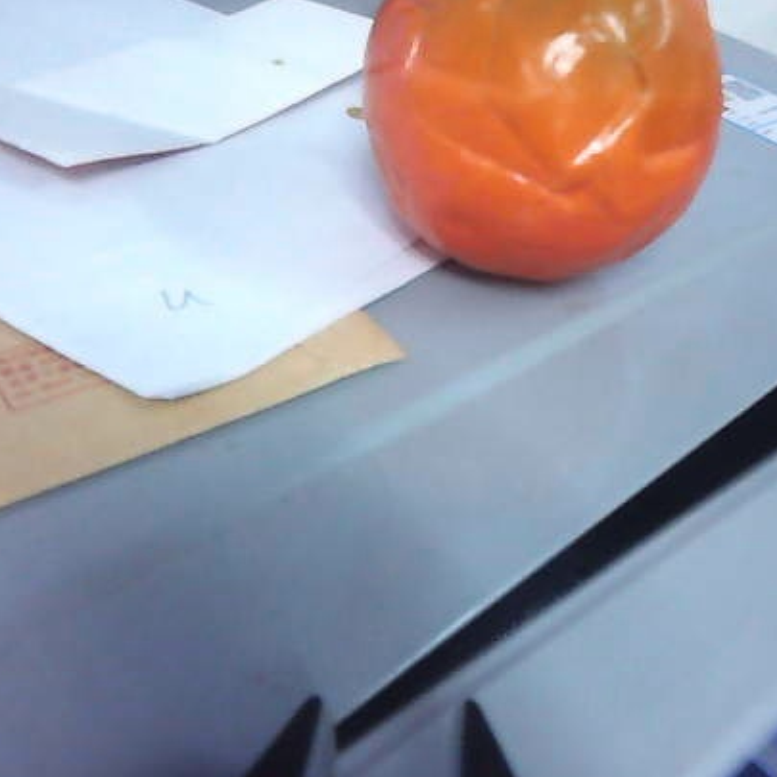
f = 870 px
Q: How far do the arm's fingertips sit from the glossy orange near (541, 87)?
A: 10.8 cm.
